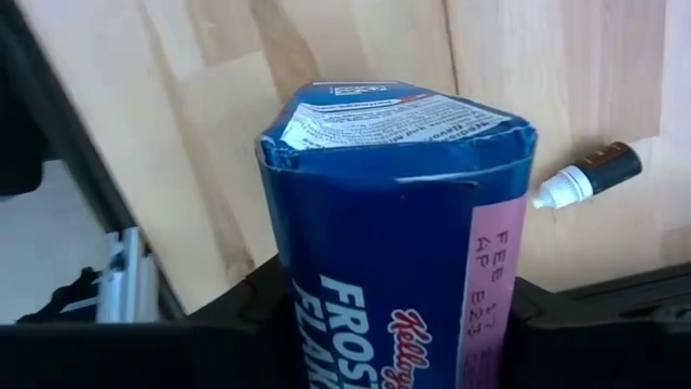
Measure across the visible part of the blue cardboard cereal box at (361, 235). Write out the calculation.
True size ≈ 4.0 cm
Endpoints: (274, 235), (520, 235)
Apparent size = 520 - 274 = 246 px
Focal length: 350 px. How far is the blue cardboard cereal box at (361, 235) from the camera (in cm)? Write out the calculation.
Depth = focal length × true size / apparent size = 350 × 4.0 / 246 = 5.7 cm
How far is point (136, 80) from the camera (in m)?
0.165
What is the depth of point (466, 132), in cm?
5.3
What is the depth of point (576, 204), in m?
0.187
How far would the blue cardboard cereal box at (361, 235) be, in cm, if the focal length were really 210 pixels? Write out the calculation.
Depth = focal length × true size / apparent size = 210 × 4.0 / 246 = 3.4 cm
